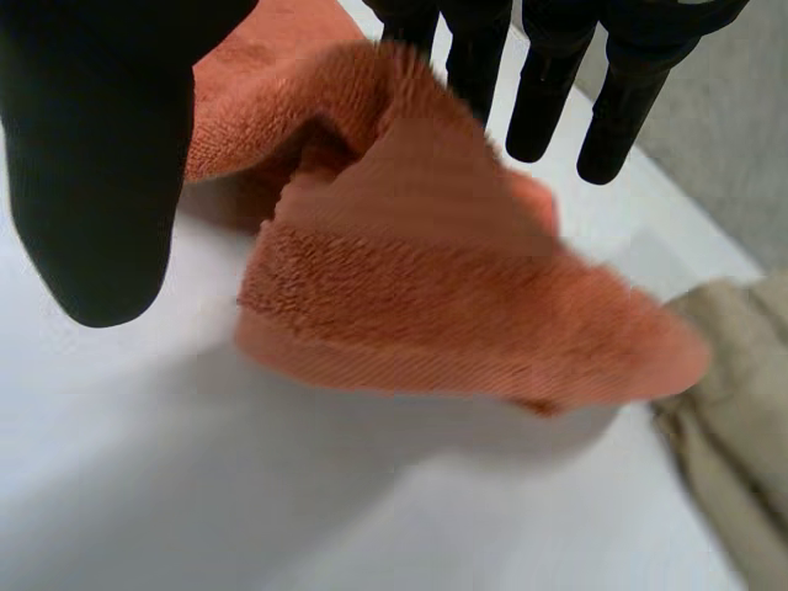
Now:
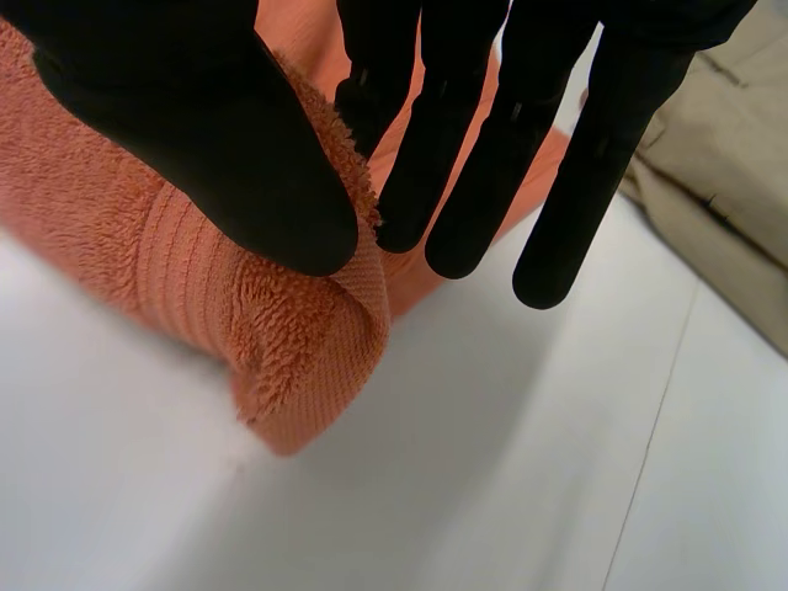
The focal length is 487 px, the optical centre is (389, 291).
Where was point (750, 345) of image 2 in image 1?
out of view
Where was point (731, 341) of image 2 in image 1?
out of view
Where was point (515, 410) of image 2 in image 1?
out of view
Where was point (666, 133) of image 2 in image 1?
[733, 399]
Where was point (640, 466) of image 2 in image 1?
out of view
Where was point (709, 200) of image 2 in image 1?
[766, 492]
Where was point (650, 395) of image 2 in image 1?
out of view
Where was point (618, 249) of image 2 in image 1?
[656, 521]
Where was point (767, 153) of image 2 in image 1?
out of view
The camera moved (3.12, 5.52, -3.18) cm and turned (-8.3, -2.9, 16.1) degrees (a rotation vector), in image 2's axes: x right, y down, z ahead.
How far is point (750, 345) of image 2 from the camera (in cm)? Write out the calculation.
Same point in image 1: out of view, so can't triangulate
Depth ~ 23.7 cm
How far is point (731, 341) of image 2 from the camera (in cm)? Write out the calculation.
Same point in image 1: out of view, so can't triangulate
Depth ~ 23.6 cm
